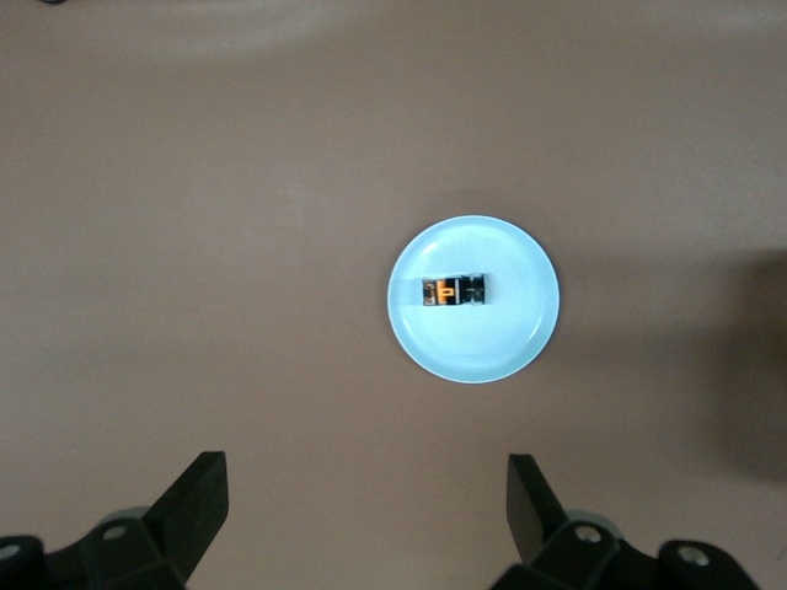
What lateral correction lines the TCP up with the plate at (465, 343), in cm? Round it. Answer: 9cm to the right
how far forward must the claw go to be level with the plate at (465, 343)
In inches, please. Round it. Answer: about 15in
